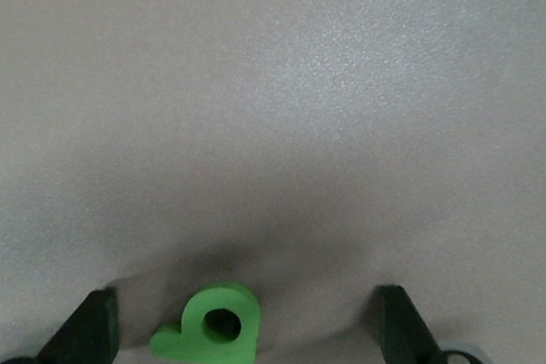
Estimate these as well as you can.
<question>need to line the fingers up with the green letter at [212, 326], which way, left or right?
[A] right
[B] left</question>
<answer>B</answer>
